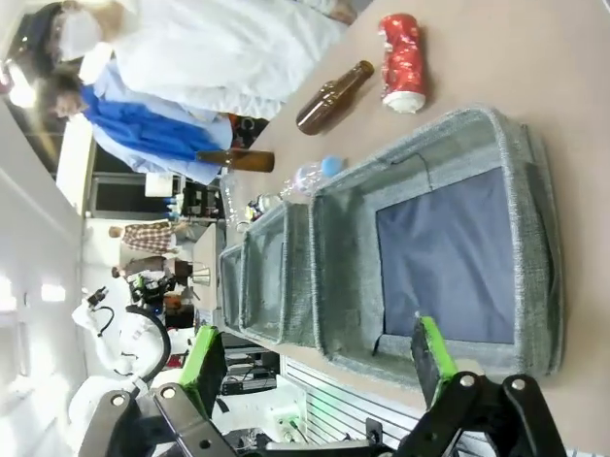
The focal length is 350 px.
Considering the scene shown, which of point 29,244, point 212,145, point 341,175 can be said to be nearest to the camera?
point 341,175

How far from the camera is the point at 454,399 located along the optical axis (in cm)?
8.5

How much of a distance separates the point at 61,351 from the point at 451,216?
4.668 metres

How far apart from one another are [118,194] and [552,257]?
6117 mm

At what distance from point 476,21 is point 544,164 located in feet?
0.615

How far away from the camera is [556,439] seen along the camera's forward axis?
6.2 centimetres

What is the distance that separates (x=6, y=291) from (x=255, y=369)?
2.317 m

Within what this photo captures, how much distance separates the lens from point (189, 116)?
4.034 feet

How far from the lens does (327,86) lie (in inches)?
20.60

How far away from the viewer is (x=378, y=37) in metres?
0.473

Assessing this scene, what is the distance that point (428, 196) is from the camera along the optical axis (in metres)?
0.367

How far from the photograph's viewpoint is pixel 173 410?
83 mm

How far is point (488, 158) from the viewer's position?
0.961 ft

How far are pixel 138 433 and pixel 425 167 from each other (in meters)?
0.348

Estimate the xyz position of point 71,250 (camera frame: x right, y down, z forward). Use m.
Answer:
(-3.476, 0.314, 4.412)

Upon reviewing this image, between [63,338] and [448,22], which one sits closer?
[448,22]

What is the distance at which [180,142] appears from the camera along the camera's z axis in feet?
4.143

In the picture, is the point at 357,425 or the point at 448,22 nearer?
the point at 448,22

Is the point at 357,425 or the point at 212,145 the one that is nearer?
the point at 357,425

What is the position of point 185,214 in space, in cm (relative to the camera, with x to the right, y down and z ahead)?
(-194.1, -22.5, 545.9)

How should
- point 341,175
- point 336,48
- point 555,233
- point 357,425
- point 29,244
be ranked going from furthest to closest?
1. point 29,244
2. point 357,425
3. point 336,48
4. point 341,175
5. point 555,233

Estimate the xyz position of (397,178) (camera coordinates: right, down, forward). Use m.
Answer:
(0.106, -0.058, 0.391)

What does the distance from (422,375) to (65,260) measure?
523.3 cm
